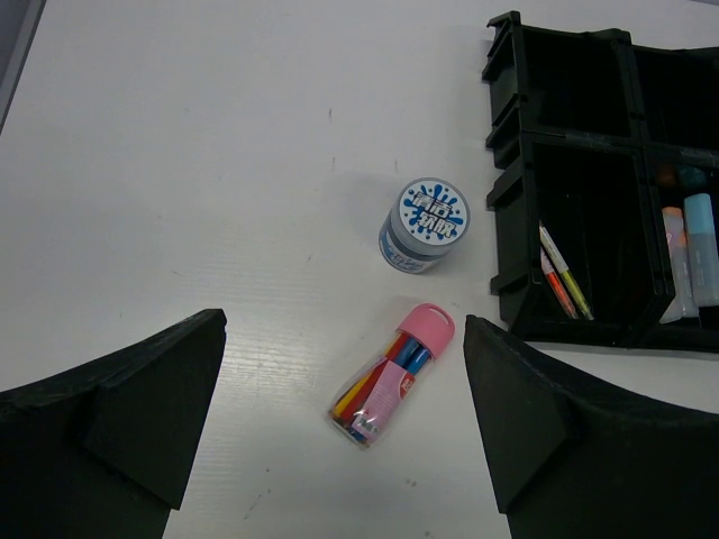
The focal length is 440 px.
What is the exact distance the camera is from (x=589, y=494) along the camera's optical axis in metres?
0.07

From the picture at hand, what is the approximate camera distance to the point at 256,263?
15.64 inches

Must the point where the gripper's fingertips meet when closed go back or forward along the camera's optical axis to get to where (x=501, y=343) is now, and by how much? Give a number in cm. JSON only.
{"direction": "back", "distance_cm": 3.7}

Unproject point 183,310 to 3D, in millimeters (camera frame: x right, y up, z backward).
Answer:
(-150, -32, -375)

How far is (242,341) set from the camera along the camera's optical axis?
37.6 cm

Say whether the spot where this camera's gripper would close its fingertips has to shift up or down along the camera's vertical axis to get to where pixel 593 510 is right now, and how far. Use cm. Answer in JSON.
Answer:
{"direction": "down", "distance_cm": 2.1}

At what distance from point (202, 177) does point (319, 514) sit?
311 mm

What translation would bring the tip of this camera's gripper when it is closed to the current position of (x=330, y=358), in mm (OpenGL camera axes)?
(-19, -57, -234)

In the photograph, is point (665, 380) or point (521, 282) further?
point (665, 380)

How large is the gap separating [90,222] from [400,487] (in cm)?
35.0

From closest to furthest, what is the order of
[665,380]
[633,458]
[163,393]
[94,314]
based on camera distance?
[633,458], [163,393], [94,314], [665,380]

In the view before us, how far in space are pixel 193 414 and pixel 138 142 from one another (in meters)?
0.37

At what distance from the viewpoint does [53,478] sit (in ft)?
0.22

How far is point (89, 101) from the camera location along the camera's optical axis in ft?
1.37

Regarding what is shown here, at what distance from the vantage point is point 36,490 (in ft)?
0.21

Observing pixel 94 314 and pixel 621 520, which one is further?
pixel 94 314

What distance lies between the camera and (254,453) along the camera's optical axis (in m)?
0.35

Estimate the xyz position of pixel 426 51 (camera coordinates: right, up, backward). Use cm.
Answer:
(7.6, 25.3, -50.0)

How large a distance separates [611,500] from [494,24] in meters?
0.52

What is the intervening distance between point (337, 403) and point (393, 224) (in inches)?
5.96

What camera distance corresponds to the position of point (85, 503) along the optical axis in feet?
0.25

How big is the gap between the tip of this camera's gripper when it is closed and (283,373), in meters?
0.24

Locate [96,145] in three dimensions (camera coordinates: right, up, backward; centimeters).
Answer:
(-24.5, 11.9, -40.6)

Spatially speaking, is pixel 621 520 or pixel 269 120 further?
pixel 269 120

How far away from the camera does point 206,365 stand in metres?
0.13

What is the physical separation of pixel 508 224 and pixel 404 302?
0.400 ft

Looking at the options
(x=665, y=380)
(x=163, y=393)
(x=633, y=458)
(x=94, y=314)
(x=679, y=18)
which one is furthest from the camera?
(x=679, y=18)
